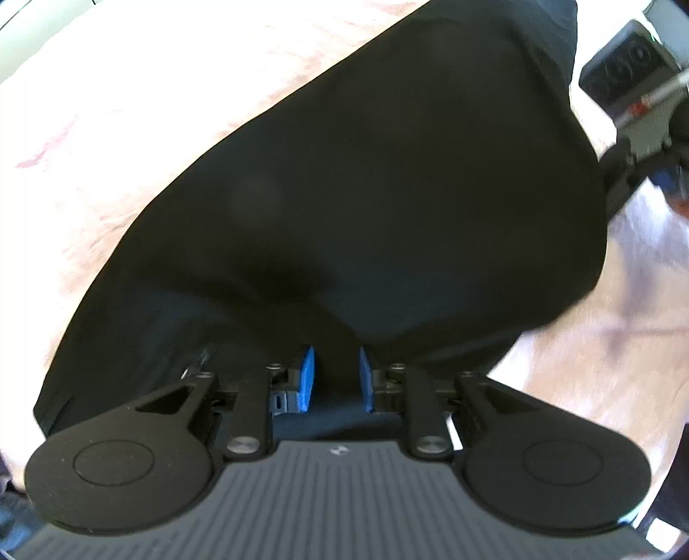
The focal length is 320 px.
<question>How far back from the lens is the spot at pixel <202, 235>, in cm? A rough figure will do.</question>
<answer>17 centimeters.</answer>
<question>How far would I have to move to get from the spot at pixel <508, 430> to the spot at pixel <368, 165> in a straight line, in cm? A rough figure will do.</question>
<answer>16 centimeters.</answer>
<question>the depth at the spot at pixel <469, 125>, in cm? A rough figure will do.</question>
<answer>19 centimeters.</answer>
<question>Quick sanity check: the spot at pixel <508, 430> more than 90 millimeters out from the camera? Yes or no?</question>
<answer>No.</answer>
